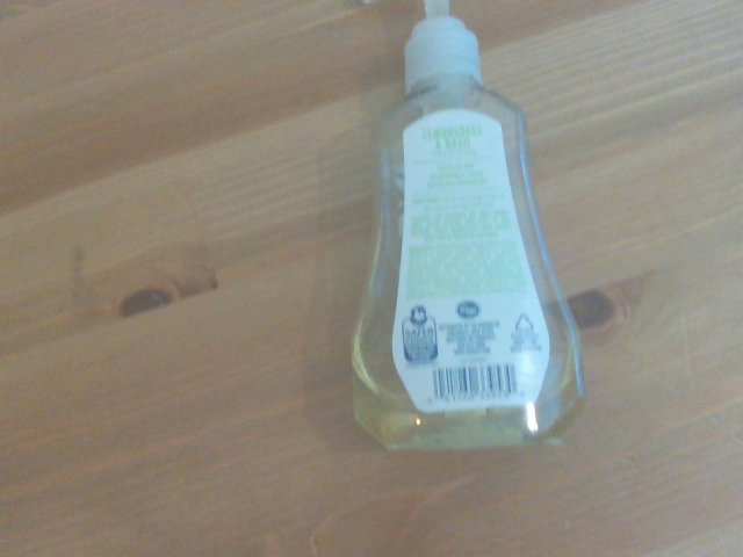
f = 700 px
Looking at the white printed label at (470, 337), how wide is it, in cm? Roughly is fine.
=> 4 centimeters
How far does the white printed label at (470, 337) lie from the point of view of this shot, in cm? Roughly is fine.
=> 21 centimeters
